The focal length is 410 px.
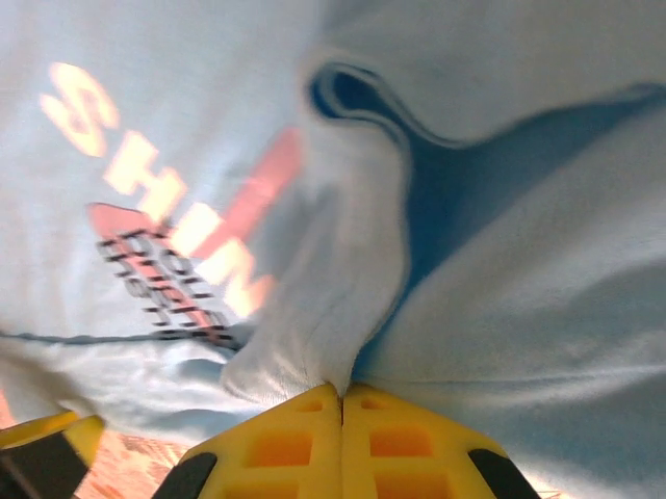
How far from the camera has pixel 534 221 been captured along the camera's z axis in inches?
3.94

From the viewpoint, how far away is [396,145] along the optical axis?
0.331 feet

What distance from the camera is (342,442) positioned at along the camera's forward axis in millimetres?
65

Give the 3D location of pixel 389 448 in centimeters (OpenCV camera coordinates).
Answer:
(1.0, 3.5, 7.2)

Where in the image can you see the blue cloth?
(323, 301)

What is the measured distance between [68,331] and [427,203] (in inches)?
10.48

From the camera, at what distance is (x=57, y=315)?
0.856ft

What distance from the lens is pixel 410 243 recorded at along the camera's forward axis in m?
0.116

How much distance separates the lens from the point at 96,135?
153 mm

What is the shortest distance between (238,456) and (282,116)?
0.089m

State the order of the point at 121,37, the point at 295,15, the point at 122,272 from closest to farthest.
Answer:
1. the point at 295,15
2. the point at 121,37
3. the point at 122,272

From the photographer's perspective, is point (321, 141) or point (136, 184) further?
point (136, 184)

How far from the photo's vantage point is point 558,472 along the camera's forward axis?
0.456 ft

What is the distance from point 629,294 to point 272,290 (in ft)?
0.375

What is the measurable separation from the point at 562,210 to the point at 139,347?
22.0cm

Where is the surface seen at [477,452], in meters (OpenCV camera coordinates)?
(0.022, 0.031, 0.061)

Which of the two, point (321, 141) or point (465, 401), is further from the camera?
point (465, 401)

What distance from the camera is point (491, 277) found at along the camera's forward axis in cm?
11.0
